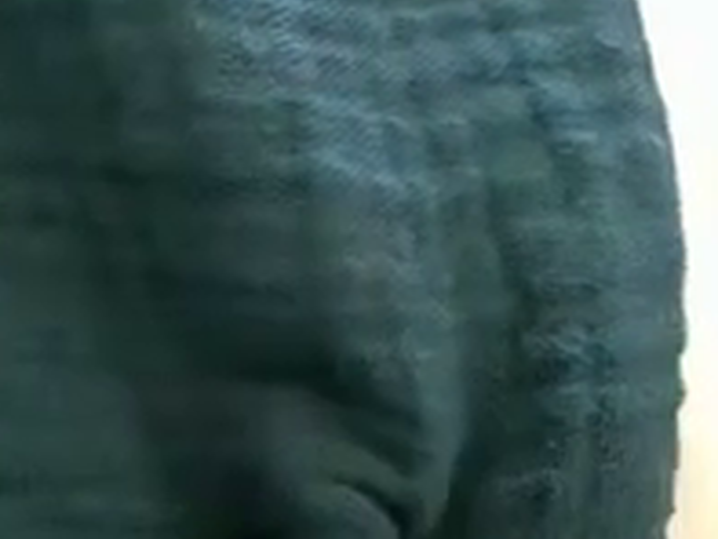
| pixel of the green cloth | [351, 529] |
| pixel [67, 398] z-depth (cm) | 10.5 |
